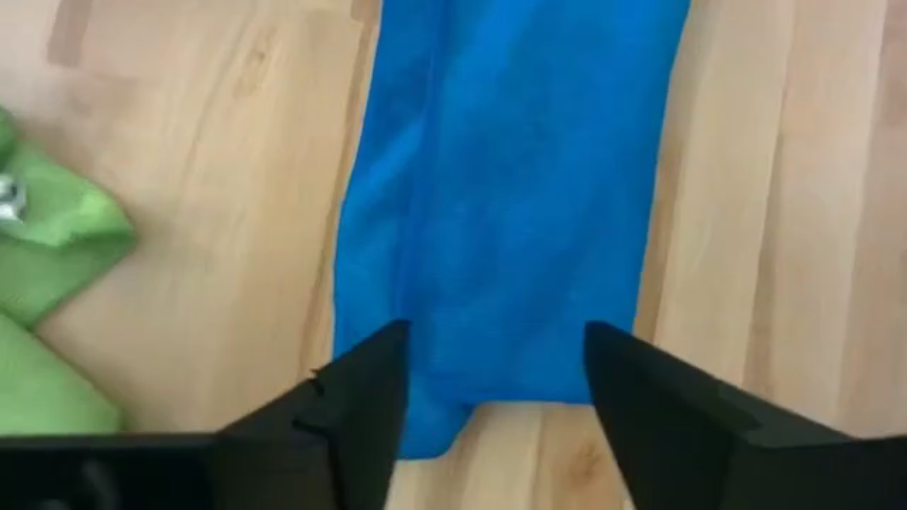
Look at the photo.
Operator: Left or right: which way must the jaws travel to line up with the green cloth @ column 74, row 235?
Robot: Left.
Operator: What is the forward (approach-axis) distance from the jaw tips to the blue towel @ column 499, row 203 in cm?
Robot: 8.4 centimeters.
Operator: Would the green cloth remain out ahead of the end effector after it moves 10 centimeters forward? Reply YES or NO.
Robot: NO.
